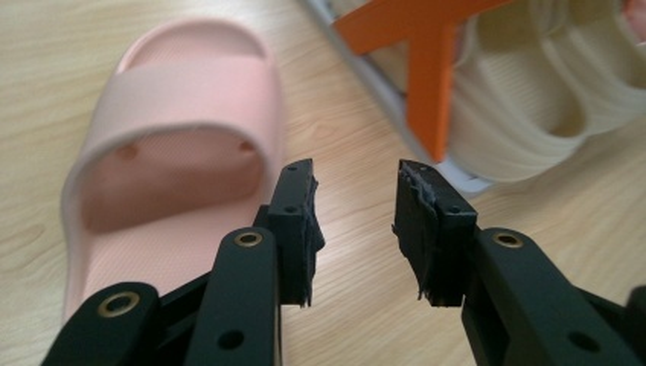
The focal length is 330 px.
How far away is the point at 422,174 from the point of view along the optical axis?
0.10m

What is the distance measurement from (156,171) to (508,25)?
0.845 feet

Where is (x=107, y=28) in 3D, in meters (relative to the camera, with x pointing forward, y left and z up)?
(0.234, 0.153, 0.110)

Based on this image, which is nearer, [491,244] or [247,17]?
[491,244]

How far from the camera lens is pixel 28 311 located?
15.0 centimetres

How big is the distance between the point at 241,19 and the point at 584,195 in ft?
1.03

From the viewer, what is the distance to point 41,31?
0.724ft

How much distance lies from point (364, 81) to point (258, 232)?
213 mm

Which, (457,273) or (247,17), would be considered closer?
(457,273)

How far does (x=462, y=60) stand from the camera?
0.667 ft

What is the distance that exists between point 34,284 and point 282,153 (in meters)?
0.14

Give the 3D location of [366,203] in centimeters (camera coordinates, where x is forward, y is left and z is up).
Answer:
(21.7, -3.0, -1.4)

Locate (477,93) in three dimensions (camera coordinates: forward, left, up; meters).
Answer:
(0.204, -0.097, 0.055)

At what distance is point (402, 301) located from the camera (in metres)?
0.19

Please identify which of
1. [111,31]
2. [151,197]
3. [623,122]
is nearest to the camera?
[151,197]

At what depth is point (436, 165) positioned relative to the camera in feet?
0.76

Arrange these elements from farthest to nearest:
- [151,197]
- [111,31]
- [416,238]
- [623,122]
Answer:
[623,122], [111,31], [151,197], [416,238]

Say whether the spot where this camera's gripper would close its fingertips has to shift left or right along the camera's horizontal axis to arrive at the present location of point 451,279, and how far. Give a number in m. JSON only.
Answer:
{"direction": "right", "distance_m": 0.022}

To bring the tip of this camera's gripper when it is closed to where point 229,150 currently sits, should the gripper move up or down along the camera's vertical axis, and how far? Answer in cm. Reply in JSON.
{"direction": "up", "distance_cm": 2.7}

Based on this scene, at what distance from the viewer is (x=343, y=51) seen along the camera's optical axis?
0.885ft

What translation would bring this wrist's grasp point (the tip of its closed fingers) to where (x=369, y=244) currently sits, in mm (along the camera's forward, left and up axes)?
(92, -19, -32)

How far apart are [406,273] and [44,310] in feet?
0.61

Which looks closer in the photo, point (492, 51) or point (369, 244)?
point (369, 244)

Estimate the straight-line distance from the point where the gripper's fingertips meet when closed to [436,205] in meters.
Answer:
0.04

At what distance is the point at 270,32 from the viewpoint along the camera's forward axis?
10.62 inches

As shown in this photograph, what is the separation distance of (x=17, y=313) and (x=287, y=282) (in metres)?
0.15

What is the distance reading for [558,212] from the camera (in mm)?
252
